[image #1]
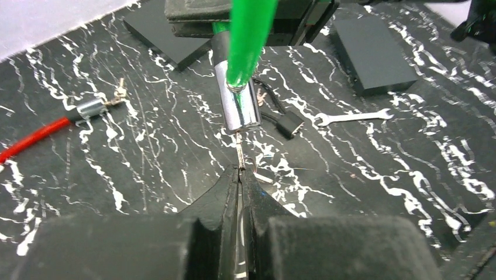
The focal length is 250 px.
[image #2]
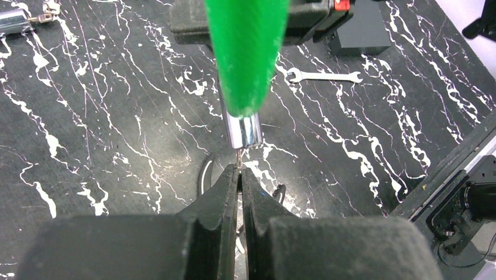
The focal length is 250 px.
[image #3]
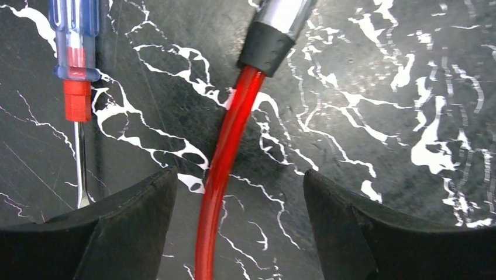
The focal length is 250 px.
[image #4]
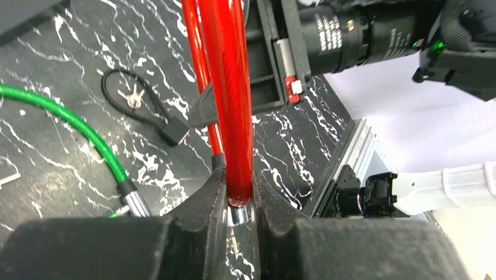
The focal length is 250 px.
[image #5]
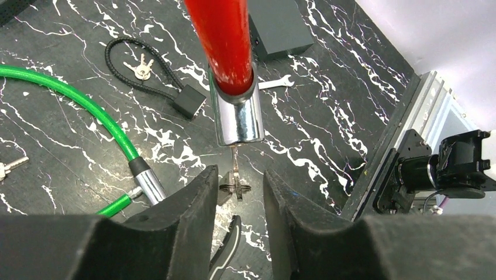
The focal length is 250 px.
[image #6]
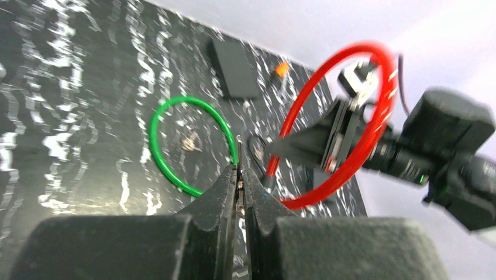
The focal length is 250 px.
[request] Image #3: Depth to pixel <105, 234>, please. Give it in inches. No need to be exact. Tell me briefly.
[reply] I'd say 3 inches.
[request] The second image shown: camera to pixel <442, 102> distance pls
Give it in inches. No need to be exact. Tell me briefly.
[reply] Somewhere near 18 inches.
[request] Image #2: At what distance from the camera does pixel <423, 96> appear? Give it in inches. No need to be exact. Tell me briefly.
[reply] Roughly 18 inches.
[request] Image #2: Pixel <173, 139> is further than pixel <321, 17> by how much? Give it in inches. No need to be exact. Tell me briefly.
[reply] Roughly 8 inches.
